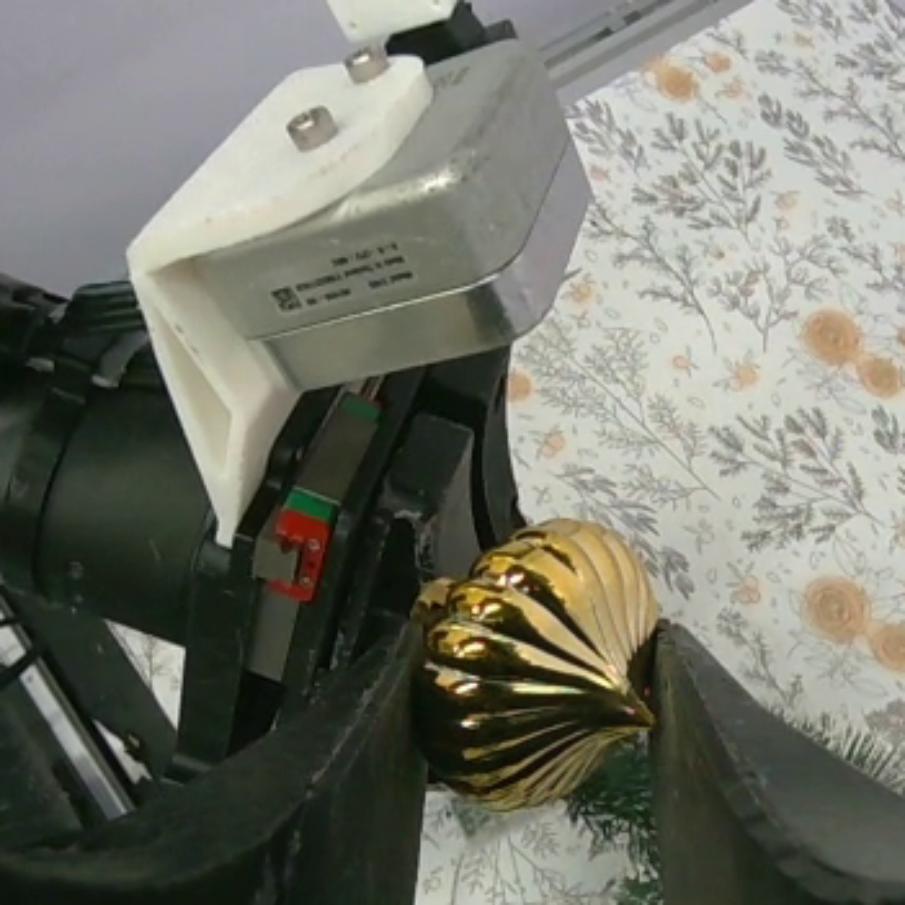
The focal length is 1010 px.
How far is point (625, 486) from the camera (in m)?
0.606
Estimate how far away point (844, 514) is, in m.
0.610
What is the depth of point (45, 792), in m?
0.411
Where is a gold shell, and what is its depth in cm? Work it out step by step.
Pixel: (524, 697)
Opposite edges: (536, 527), (536, 803)
Size in the image = 803 - 527 = 276 px
Actual size ≈ 3.9 cm
Depth = focal length · actual size / size in the image = 1010 · 3.9 / 276 = 14.3 cm
